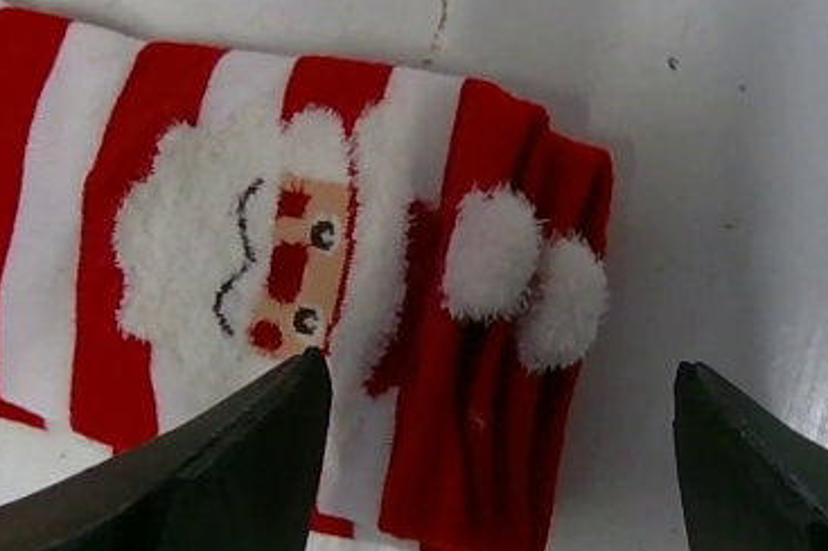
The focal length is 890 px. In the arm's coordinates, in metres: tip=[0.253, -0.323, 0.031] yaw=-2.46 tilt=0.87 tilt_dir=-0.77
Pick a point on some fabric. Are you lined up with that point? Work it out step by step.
Fabric: at (89, 224)
Where the gripper would land if lowered straight down: (498, 379)
Offset right in the image ≈ -0.078 m
Offset up in the image ≈ 0.026 m
Image right, in the arm's axes = (cos(yaw), sin(yaw)) = (cos(-2.46), sin(-2.46)) = (-0.777, -0.630)
Image up, in the arm's axes = (-sin(yaw), cos(yaw)) = (0.630, -0.777)
Move = offset right * image right + offset up * image up = -0.078 * (-0.777, -0.630) + 0.026 * (0.630, -0.777) = (0.077, 0.029) m
Goal = tip + move = (0.253, -0.323) + (0.077, 0.029) = (0.330, -0.294) m
Length of the move = sqrt(0.077^2 + 0.029^2) = 0.082 m
Lined up (within 0.02 m)? 0.082 >= 0.02, so no
